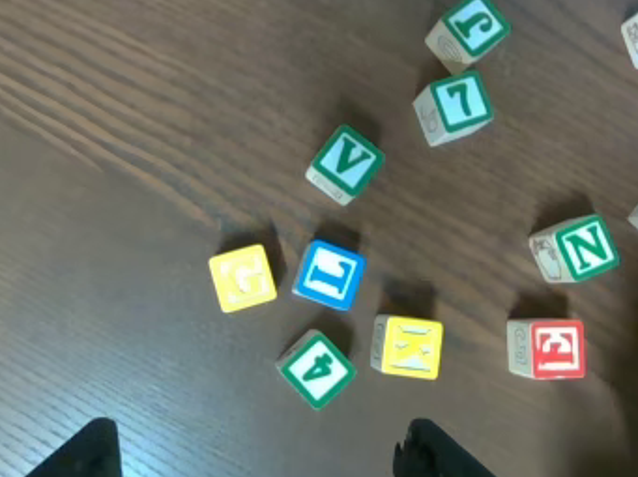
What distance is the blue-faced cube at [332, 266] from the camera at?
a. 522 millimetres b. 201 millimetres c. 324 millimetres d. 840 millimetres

c

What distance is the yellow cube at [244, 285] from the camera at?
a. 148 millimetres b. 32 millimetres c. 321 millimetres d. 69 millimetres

c

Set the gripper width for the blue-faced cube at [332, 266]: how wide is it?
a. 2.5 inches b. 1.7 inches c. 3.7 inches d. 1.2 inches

d

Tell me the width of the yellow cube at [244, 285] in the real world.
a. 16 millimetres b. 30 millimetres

b

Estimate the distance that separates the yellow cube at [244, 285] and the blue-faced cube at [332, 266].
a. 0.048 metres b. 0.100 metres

a

